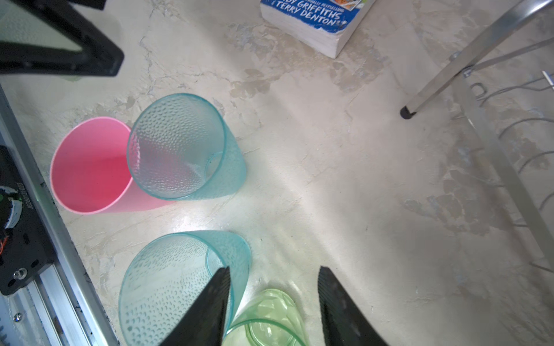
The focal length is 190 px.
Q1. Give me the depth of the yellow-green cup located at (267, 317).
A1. 6 inches

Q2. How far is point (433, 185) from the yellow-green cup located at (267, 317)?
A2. 9 inches

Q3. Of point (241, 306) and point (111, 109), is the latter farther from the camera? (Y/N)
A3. Y

